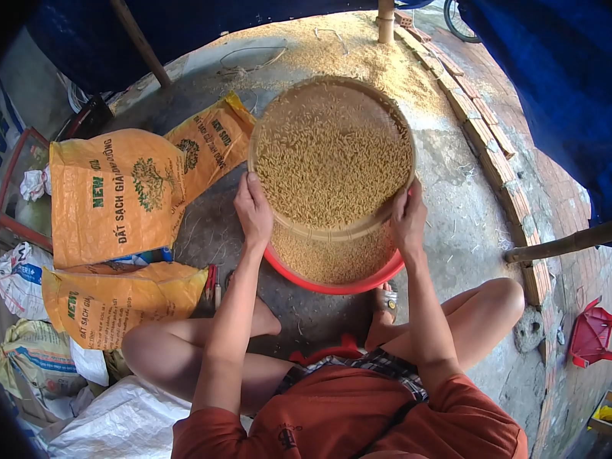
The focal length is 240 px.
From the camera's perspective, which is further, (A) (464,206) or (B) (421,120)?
(B) (421,120)

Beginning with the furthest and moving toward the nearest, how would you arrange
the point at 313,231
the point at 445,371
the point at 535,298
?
the point at 535,298 → the point at 313,231 → the point at 445,371

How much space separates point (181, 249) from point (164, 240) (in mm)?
148

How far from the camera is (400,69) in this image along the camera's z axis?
0.898 m

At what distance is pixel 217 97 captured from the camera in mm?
928

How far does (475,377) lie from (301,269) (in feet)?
2.472

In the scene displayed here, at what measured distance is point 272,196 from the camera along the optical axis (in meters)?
0.379

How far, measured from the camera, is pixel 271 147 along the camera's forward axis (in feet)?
1.091

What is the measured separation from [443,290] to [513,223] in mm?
438

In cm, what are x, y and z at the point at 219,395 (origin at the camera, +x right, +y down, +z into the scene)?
(-12.0, 22.1, 24.1)

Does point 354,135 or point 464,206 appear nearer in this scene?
point 354,135

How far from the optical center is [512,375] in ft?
1.683

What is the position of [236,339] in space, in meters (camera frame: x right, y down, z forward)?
(-0.115, 0.176, 0.339)

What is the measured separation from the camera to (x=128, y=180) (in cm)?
47.4

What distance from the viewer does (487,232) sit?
699 millimetres

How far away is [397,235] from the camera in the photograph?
35.9 centimetres

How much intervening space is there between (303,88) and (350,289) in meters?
0.437

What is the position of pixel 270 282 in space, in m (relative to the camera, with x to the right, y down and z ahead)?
(-0.107, 0.159, 0.692)

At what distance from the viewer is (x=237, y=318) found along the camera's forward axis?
1.135ft

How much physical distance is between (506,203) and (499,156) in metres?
0.204

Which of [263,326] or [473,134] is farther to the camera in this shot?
[473,134]

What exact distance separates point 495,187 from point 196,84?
151.5cm

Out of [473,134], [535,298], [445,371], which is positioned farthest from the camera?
[473,134]
